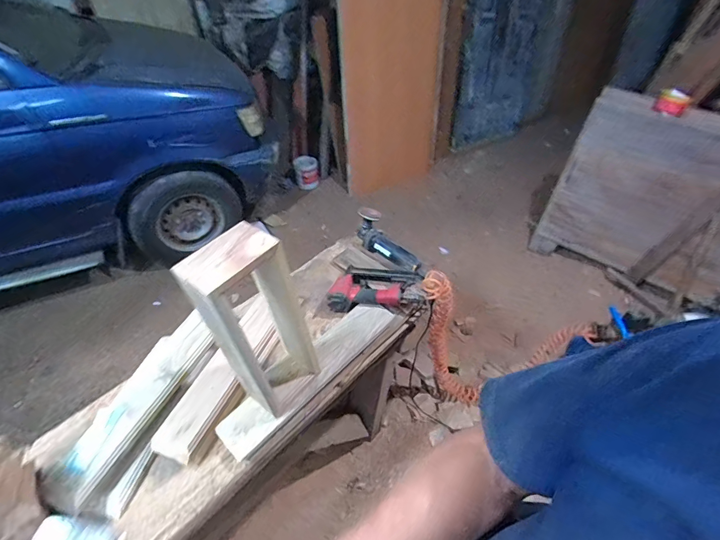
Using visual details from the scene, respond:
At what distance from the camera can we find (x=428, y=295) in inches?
45.21

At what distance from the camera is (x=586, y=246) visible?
2551mm

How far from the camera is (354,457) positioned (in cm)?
140.5

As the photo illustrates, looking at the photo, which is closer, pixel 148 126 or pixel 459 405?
pixel 459 405

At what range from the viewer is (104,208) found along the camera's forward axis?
2131 millimetres

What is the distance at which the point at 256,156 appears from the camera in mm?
2358

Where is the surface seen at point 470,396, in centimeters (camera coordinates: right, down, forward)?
(45.0, 51.5, 160.0)

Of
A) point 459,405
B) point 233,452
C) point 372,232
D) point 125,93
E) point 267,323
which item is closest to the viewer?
point 233,452

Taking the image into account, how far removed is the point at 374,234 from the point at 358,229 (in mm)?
63

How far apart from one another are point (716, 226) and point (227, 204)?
2771 mm

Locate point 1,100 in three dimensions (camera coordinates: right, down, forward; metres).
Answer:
(-1.573, -0.742, 1.724)

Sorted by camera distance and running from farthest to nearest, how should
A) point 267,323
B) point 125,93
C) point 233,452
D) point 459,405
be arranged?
1. point 125,93
2. point 459,405
3. point 267,323
4. point 233,452

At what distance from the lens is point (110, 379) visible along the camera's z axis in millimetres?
1947

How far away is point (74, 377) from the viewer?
1936mm

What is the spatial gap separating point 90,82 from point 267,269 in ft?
6.07

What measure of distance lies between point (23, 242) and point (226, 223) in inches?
41.24

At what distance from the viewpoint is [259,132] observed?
226.9cm

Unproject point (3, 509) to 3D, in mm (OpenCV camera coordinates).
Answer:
(-607, 407, 668)

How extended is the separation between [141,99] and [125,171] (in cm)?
37.3

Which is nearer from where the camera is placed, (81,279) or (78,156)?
(78,156)

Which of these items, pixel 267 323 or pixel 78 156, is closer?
pixel 267 323

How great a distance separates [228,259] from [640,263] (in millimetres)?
2524

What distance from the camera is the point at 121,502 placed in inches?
30.76
